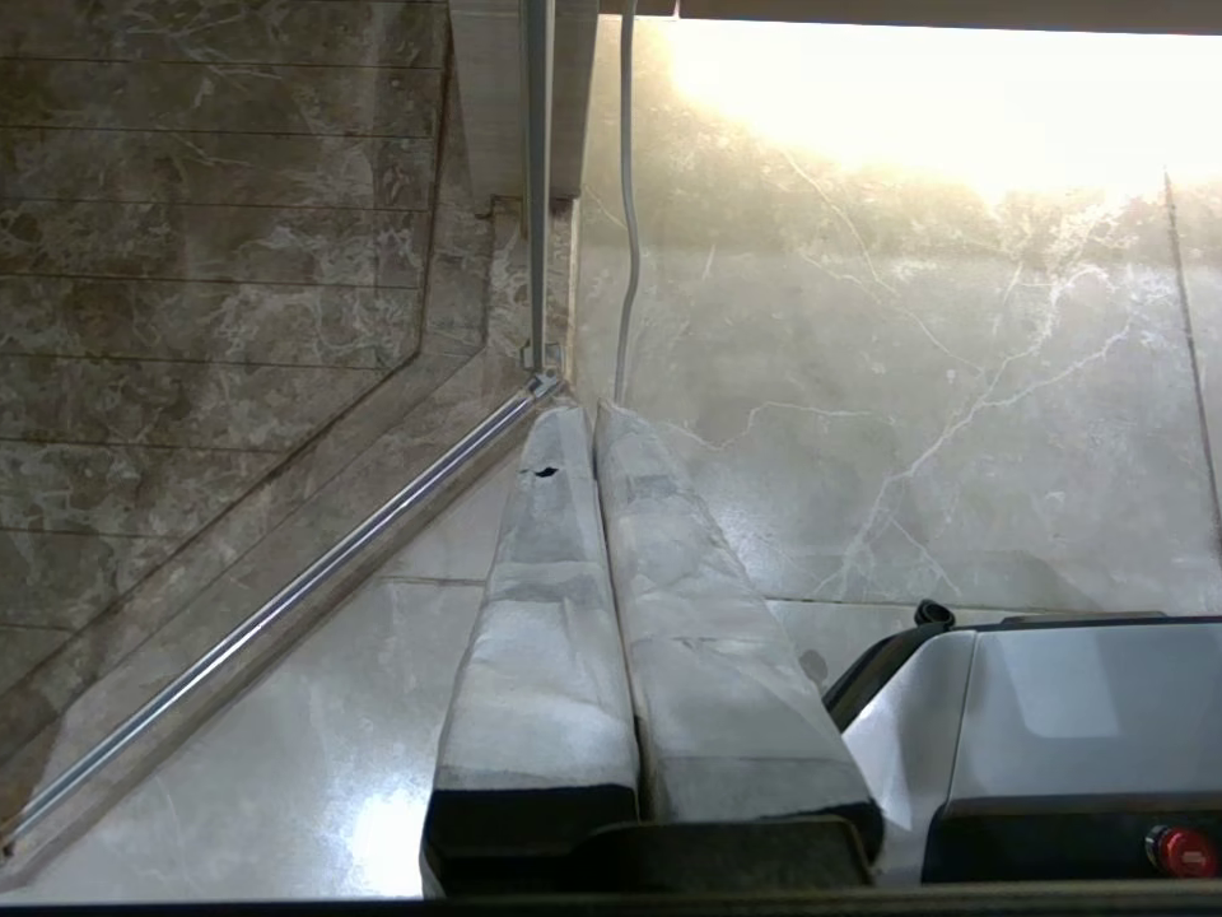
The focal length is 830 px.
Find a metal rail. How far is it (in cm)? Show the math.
Location: (331, 568)
Endpoints: (5, 834), (553, 377)
Apparent size = sqrt((553 - 5)**2 + (834 - 377)**2) = 714 px
Real size ~ 53.3 cm
Distance from the camera = focal length * real size / apparent size = 830 * 53.3 / 714 = 62.0 cm
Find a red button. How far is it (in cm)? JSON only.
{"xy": [1185, 855], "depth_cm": 40.2}
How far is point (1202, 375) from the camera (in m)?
0.727
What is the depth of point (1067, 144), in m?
0.781
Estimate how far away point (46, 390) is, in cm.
70.8
